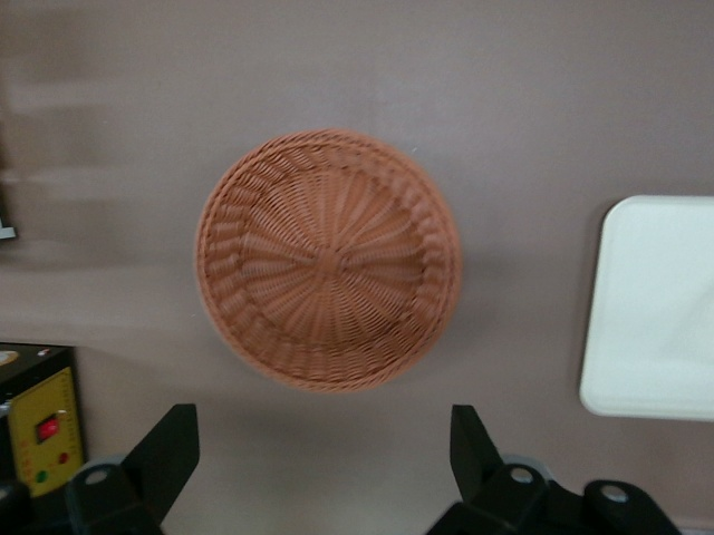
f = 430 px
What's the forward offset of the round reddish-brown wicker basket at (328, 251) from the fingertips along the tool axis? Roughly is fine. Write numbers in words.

Three hundred fifty-three millimetres

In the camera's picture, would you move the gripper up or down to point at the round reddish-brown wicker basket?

Up

